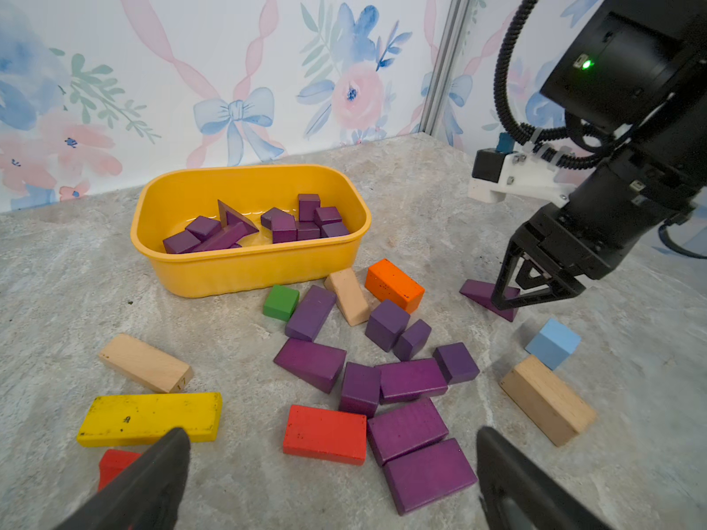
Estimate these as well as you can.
Input: Estimate how far from the lens the bin at pixel 250,271 is.
Output: 11.5 in
Input: How far back from the lens is the dark purple wooden wedge at pixel 479,294?
Output: 14.0 in
Input: Which object has the greater depth, the surface at 578,465 or the red wooden block at pixel 115,460?
Output: the surface at 578,465
Input: How far into the scene is the surface at 22,424, counting from the camera?
Output: 7.9 in
Input: how about the surface at 8,72, is it farther than 30 in from the camera
Return a boolean.
Output: false
